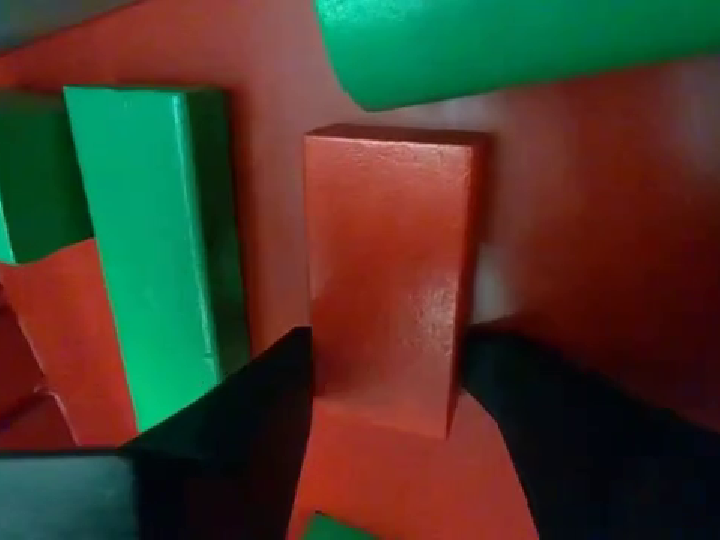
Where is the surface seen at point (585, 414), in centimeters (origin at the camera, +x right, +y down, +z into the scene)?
(3.2, 2.1, 6.8)

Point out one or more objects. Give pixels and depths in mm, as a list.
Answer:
- red block (393, 270): 90 mm

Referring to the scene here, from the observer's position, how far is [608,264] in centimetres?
8.6

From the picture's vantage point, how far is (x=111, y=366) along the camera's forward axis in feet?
0.479

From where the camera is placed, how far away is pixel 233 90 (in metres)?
0.099

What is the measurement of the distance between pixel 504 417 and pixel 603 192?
0.047 m

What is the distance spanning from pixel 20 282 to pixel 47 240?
5.0 cm

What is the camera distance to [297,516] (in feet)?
0.465

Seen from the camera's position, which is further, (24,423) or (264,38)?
(24,423)

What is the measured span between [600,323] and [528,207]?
26 mm

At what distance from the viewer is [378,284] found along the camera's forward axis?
0.302 ft

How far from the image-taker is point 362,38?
2.61 inches

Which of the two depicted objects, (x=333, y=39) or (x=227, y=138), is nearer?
(x=333, y=39)

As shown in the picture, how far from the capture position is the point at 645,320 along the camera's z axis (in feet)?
0.286

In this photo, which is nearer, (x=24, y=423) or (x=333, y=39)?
(x=333, y=39)

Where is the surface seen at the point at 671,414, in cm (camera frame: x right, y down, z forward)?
(4.3, 2.0, 6.6)

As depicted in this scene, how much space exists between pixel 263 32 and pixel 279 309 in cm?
5.9

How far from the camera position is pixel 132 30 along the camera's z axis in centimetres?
10.1
